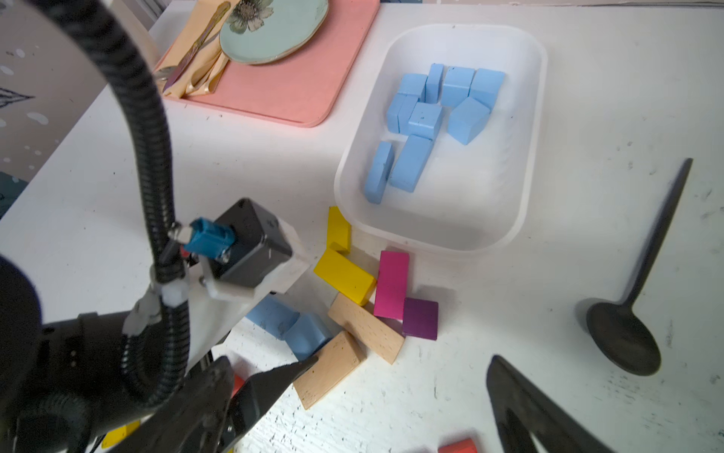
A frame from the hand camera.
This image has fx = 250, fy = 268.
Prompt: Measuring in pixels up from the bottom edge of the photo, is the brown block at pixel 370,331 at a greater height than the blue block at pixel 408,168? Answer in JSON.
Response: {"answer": "no"}

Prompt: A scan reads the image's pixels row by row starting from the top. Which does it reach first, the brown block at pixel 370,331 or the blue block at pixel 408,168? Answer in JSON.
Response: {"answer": "the blue block"}

